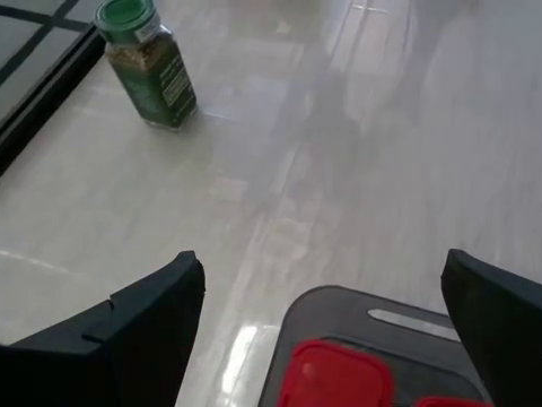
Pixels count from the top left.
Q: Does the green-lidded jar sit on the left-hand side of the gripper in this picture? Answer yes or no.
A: Yes
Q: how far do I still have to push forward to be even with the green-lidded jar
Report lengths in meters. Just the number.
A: 0.20
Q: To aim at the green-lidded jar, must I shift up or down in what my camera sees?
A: up
